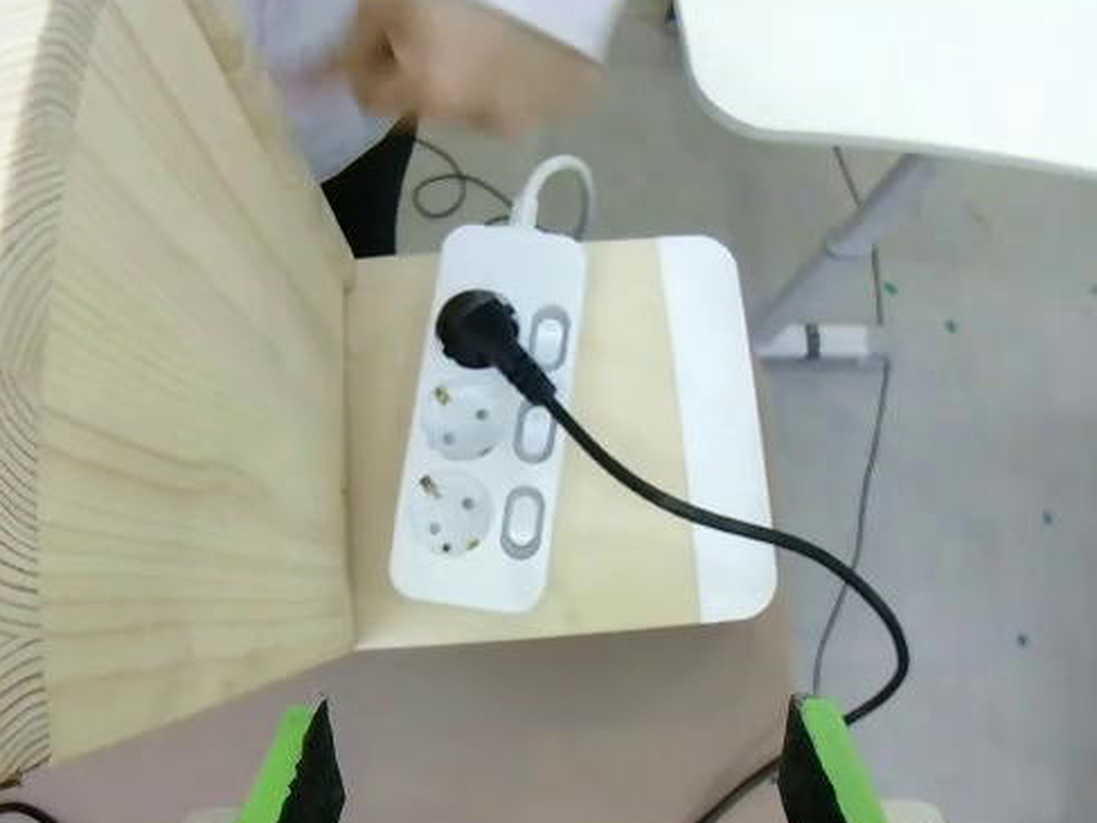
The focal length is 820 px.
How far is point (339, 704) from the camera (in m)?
0.429
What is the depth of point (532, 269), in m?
0.371
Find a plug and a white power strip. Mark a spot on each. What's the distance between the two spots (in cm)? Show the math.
Plug: at (476, 325), depth ≈ 34.5 cm
White power strip: at (476, 512), depth ≈ 35.6 cm
Offset across the image ≈ 8.0 cm
Depth offset = 35.6 - 34.5 = 1.1 cm
Straight-line distance = sqrt(offset across the image^2 + depth offset^2) = sqrt(8.0^2 + 1.1^2) = 8.1 cm
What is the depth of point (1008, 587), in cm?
134.3
